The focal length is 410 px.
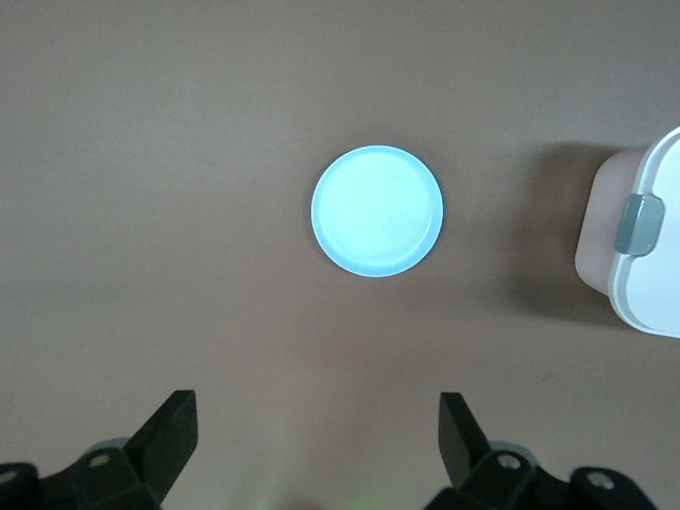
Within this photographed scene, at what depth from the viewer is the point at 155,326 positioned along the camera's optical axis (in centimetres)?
64.6

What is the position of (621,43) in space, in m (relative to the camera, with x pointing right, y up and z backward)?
(0.371, 0.289, -0.546)

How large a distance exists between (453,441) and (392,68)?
1.763 ft

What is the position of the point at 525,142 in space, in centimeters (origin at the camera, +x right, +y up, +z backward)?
(25.5, 16.4, -57.5)

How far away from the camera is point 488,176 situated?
1.920ft

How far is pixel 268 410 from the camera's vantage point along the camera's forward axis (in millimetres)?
668

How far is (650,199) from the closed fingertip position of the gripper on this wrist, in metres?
0.451

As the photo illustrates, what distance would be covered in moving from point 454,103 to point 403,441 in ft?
1.728

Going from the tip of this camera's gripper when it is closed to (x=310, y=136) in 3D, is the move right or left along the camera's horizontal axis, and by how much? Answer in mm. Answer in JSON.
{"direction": "left", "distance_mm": 36}

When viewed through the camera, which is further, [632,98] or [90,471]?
[632,98]

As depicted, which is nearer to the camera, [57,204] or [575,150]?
[575,150]

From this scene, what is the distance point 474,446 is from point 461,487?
2.5cm

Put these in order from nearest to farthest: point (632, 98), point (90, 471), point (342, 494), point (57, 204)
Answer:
1. point (90, 471)
2. point (632, 98)
3. point (57, 204)
4. point (342, 494)

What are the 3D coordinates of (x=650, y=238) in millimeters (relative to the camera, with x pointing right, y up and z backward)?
(333, 23, -442)

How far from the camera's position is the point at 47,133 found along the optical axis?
0.593 m

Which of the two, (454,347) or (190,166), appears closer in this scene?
(190,166)

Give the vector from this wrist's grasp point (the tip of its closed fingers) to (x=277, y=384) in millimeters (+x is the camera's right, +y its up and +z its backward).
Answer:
(-95, -137, -494)

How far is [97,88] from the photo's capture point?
1.900 feet

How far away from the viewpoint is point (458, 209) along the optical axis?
59.6 cm

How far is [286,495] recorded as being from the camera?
698 mm

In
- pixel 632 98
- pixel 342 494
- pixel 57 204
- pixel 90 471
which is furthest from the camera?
pixel 342 494

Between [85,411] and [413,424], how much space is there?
1.784ft

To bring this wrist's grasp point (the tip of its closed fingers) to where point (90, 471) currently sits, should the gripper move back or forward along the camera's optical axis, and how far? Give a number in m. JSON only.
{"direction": "back", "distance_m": 0.064}

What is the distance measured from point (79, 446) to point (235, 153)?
564 millimetres

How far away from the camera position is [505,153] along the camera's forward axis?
578 mm

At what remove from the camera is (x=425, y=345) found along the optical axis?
2.092ft

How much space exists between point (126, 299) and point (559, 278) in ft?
2.168
